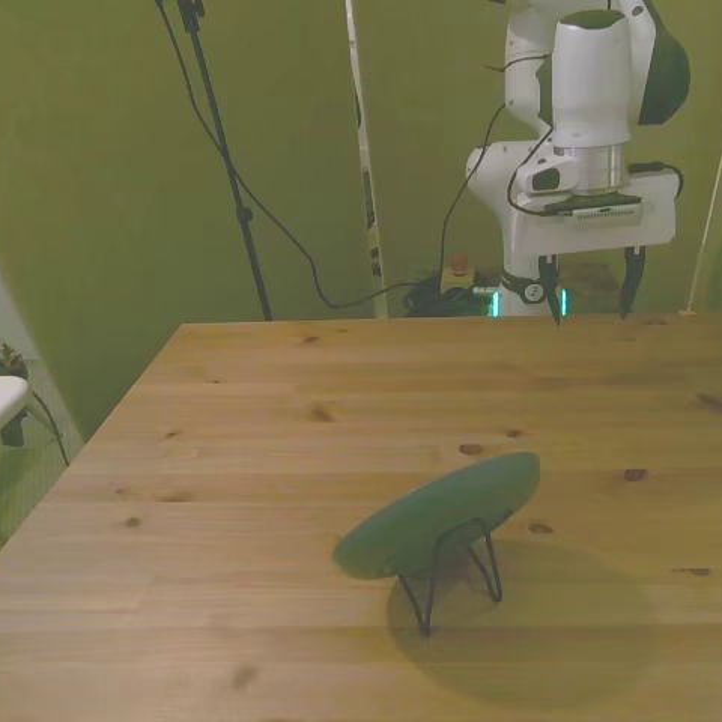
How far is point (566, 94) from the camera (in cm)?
61.5
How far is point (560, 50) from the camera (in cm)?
60.6
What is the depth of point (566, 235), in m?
0.699
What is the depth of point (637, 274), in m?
0.728
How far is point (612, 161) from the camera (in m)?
0.636
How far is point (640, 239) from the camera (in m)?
0.700
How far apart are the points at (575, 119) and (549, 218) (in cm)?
11.4
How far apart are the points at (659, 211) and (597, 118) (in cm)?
13.9
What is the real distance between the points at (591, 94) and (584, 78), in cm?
1.7
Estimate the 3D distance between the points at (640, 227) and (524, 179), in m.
0.153
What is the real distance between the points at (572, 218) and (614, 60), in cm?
17.0
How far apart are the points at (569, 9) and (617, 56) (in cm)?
26.7
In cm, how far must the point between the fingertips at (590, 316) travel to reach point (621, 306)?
4.2
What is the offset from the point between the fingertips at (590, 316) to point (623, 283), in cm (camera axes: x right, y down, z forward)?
3.5, -4.0, -2.7
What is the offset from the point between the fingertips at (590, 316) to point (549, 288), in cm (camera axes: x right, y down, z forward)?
-5.9, -3.4, -2.9
